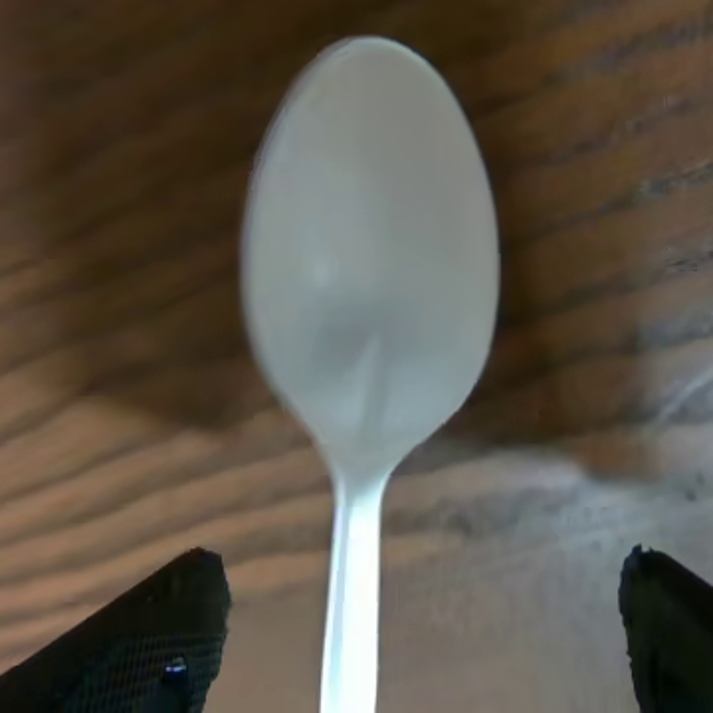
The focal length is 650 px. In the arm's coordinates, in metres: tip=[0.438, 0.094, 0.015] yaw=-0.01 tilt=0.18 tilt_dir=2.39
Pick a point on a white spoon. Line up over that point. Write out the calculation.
White spoon: at (369, 254)
Where the gripper would land: (429, 498)
Gap right in the picture ≈ -0.008 m
Gap up in the picture ≈ 0.046 m
Picture right, in the arm's axes = (cos(yaw), sin(yaw)) = (cos(-0.01), sin(-0.01)) = (1.000, -0.010)
Picture up, in the arm's axes = (-sin(yaw), cos(yaw)) = (0.010, 1.000)
Move = gap right · picture right + gap up · picture up = -0.008 · (1.000, -0.010) + 0.046 · (0.010, 1.000) = (-0.008, 0.046) m
New position = tip + move = (0.438, 0.094) + (-0.008, 0.046) = (0.430, 0.140) m
Distance to move = √((-0.008)² + 0.046²) = 0.047 m
Lined up before moving (within 0.02 m)? 0.047 ≥ 0.02, so no
